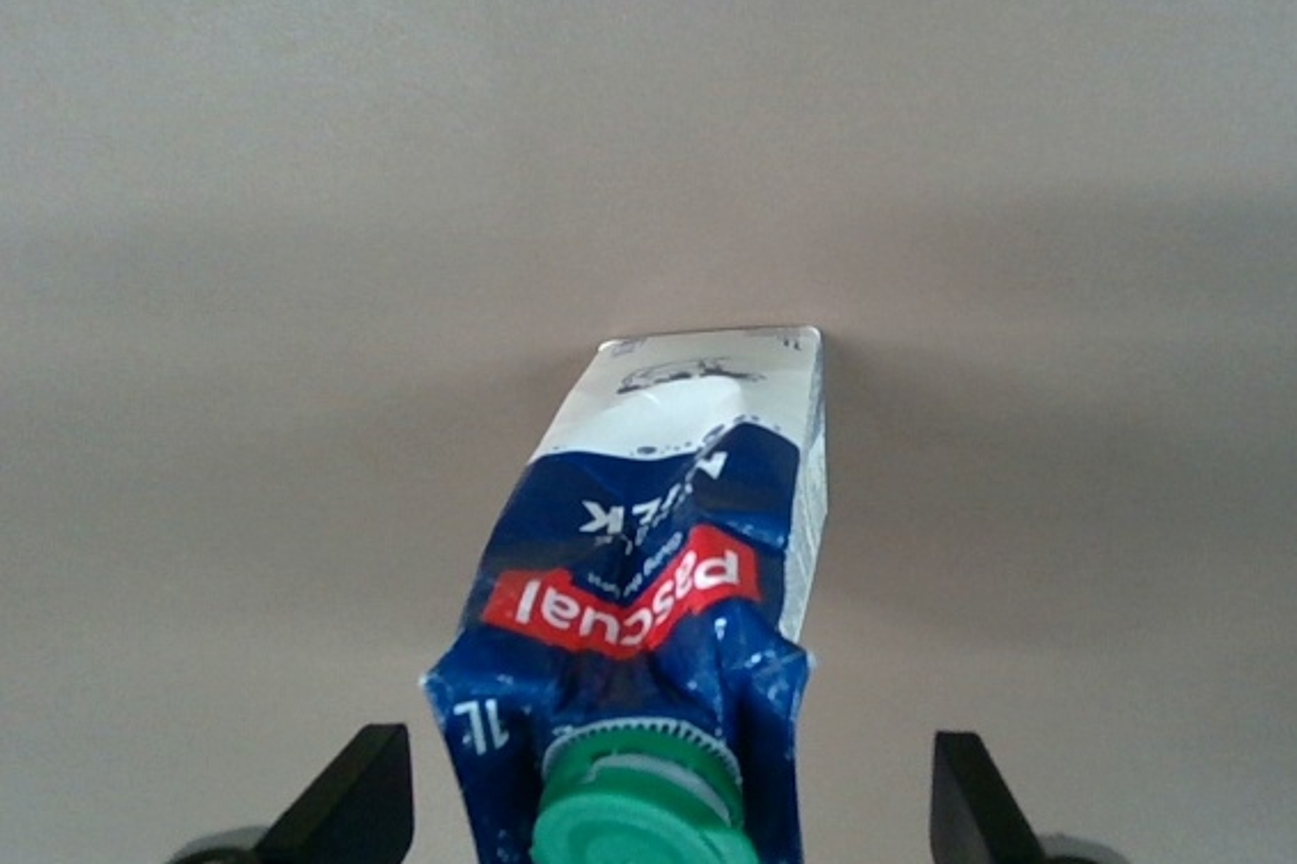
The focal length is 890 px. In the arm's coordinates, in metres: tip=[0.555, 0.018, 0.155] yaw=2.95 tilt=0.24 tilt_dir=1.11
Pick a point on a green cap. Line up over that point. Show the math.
Green cap: at (645, 844)
Where the gripper would land: (680, 752)
Error right in the image ≈ 0.000 m
Error up in the image ≈ 0.016 m (measured in the arm's xy plane; from this camera angle, the point appears below the landing spot)
Image right, in the arm's axes = (cos(yaw), sin(yaw)) = (cos(2.95), sin(2.95)) = (-0.982, 0.190)
Image up, in the arm's axes = (-sin(yaw), cos(yaw)) = (-0.190, -0.982)
Move = error right × image right + error up × image up = 0.000 × (-0.982, 0.190) + 0.016 × (-0.190, -0.982) = (-0.003, -0.016) m
Goal = tip + move = (0.555, 0.018) + (-0.003, -0.016) = (0.552, 0.002) m
Distance to move = √((-0.003)² + (-0.016)²) = 0.016 m
Lined up before the move (within 0.02 m)? 0.016 < 0.02, so yes
